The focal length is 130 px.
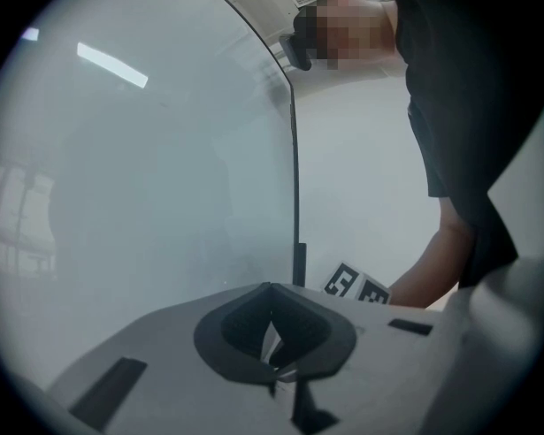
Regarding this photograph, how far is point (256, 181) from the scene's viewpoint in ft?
0.557

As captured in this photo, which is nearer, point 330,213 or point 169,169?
point 169,169

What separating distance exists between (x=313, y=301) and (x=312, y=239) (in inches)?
28.41

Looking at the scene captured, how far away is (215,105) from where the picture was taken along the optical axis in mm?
112

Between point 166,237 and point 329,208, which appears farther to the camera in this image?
point 329,208

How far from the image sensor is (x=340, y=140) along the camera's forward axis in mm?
801

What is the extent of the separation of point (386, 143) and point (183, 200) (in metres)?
1.069

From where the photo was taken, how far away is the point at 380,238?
0.576m

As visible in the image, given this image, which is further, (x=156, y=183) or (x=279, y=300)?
(x=279, y=300)

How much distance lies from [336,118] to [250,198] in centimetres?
114.8

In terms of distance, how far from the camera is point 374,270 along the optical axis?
55.8 cm

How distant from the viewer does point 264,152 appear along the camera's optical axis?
193 millimetres

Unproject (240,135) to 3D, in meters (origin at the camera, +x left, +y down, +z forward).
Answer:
(0.039, -0.100, 0.146)

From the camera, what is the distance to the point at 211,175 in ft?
0.368

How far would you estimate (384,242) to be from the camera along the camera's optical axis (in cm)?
56.2

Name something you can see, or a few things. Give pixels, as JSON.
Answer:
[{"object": "whiteboard", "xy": [147, 168]}]

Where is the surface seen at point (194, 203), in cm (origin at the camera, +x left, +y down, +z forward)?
(6.1, -1.1, 9.6)

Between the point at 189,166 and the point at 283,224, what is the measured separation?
6.72 inches
